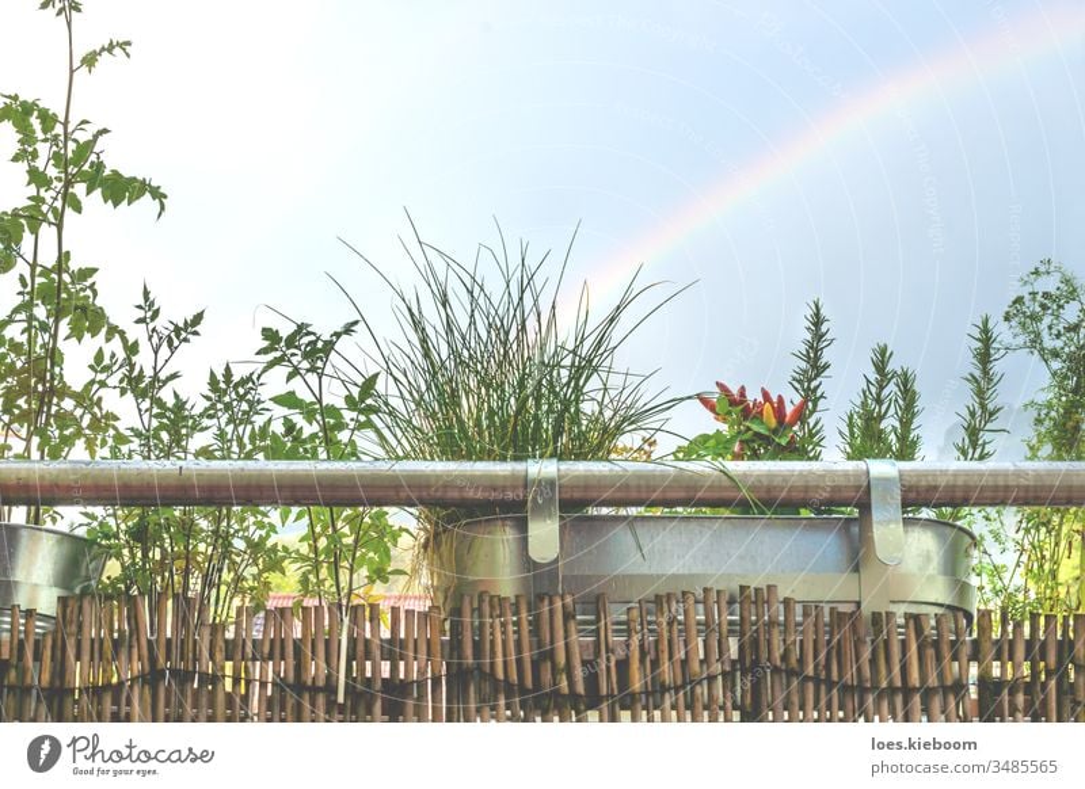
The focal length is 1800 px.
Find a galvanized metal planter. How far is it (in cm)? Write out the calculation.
Pixel: (708, 560)
Edge pixels: (436, 556), (969, 564)
Span in pixels = √((969 - 436)² + (564 - 556)²) = 533 px
True span ≈ 53.0 cm
Distance = focal length × true span / span in pixels = 1800 × 53.0 / 533 = 179.0 cm
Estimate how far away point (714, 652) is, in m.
1.776
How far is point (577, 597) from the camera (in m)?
1.784
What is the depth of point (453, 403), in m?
1.901
